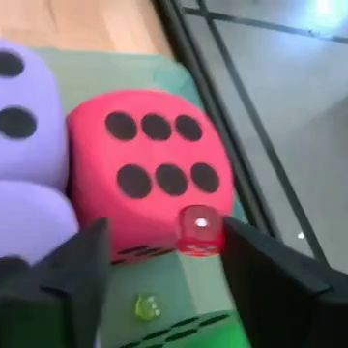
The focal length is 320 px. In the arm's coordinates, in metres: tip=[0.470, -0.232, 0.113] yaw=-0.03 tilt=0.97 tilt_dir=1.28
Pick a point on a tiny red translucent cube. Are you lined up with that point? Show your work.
Tiny red translucent cube: at (197, 232)
Spot straight below the gripper: (164, 236)
Gap right in the picture ≈ 0.004 m
Gap up in the picture ≈ -0.005 m
Picture right, in the arm's axes = (cos(yaw), sin(yaw)) = (cos(-0.03), sin(-0.03)) = (1.000, -0.030)
Picture up, in the arm's axes = (-sin(yaw), cos(yaw)) = (0.030, 1.000)
Move = gap right * picture right + gap up * picture up = 0.004 * (1.000, -0.030) + (-0.005) * (0.030, 1.000) = (0.004, -0.005) m
Goal = tip + move = (0.470, -0.232) + (0.004, -0.005) = (0.474, -0.237) m
Distance to move = sqrt(0.004^2 + (-0.005)^2) = 0.006 m
Lined up (within 0.02 m)? 0.006 < 0.02, so yes
